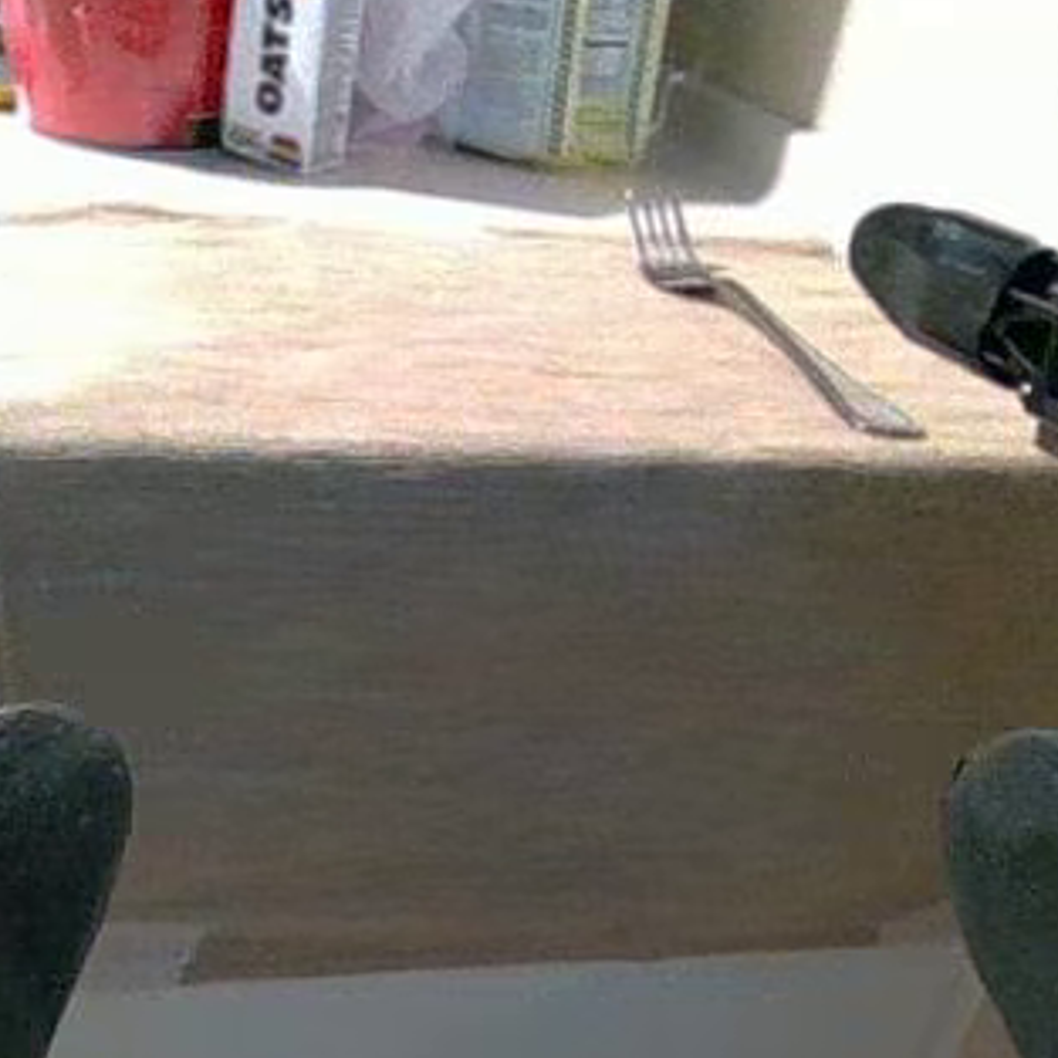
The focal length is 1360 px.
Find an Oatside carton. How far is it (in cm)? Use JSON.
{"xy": [285, 123], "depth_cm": 60.0}
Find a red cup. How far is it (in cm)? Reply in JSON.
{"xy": [113, 11], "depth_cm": 57.8}
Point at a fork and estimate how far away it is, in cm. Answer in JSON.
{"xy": [667, 251], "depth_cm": 53.9}
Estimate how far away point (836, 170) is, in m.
0.602
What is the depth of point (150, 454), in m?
0.330
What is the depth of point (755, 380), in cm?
41.6
